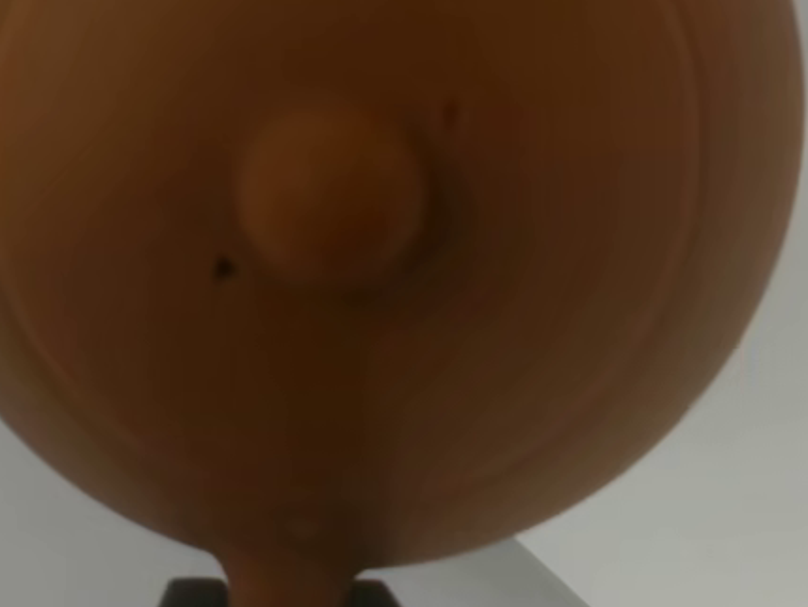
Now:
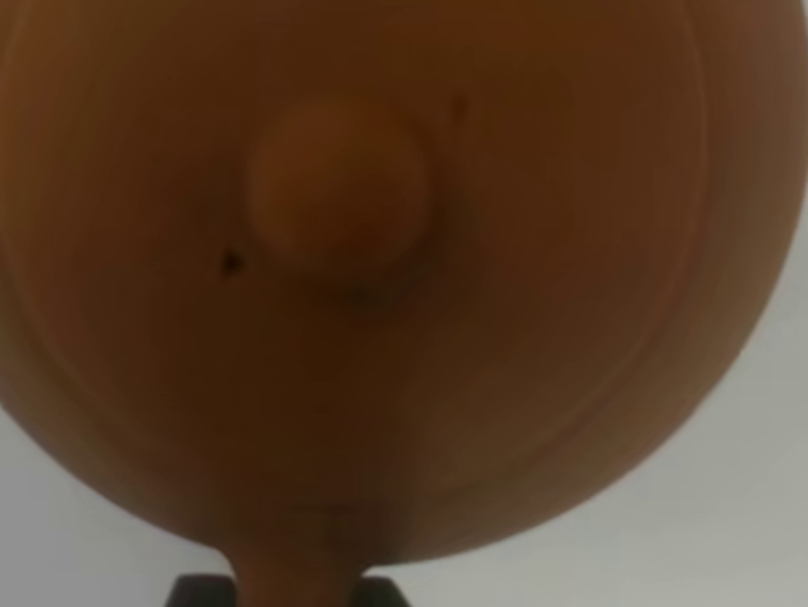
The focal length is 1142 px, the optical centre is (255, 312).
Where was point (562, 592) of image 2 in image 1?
out of view
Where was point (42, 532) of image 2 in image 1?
out of view
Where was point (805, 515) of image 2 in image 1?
out of view
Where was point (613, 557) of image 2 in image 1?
out of view
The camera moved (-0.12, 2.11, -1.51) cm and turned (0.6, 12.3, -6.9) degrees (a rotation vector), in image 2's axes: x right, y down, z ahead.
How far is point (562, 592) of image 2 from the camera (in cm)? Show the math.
In image 1: out of view, so can't triangulate
Depth ≈ 25.5 cm
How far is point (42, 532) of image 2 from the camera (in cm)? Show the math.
In image 1: out of view, so can't triangulate
Depth ≈ 25.3 cm
